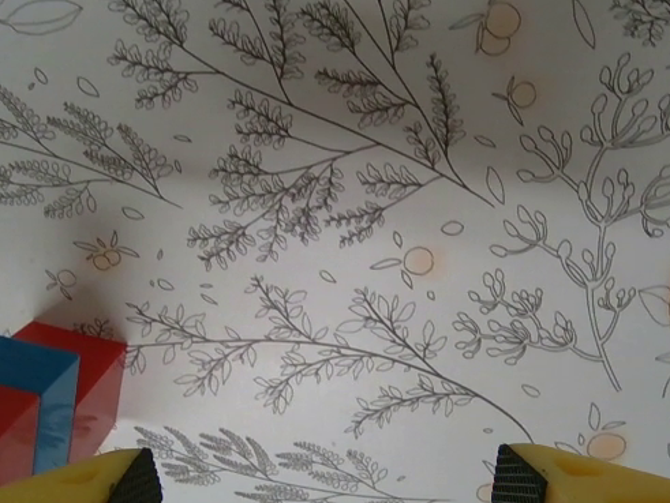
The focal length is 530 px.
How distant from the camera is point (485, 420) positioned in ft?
0.581

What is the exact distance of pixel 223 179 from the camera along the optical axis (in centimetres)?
15.5

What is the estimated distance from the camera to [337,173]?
155 mm

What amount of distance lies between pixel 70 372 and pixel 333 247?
3.15 inches

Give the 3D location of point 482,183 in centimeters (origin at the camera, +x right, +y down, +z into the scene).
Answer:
(4.3, -2.0, 15.6)

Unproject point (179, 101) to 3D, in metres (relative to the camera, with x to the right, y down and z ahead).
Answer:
(-0.044, -0.042, 0.149)

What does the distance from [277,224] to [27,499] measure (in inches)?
4.00

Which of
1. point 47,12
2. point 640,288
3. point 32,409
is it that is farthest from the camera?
point 640,288

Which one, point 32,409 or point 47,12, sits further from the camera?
point 47,12

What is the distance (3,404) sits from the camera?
11.6 cm

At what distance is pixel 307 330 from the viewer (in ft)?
0.551

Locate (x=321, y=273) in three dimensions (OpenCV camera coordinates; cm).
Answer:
(-0.4, 0.7, 16.3)

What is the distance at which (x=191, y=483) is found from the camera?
18.3 cm

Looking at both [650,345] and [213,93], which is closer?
[213,93]

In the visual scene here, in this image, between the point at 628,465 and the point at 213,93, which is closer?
the point at 213,93

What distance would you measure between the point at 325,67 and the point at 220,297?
7.5 cm

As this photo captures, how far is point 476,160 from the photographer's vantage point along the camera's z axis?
0.507ft

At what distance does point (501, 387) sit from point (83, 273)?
0.453 ft

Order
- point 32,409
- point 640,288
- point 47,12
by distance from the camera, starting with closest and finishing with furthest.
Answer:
point 32,409
point 47,12
point 640,288

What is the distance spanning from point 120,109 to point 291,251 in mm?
63

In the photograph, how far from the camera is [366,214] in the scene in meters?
0.158

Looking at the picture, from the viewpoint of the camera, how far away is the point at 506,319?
0.168m
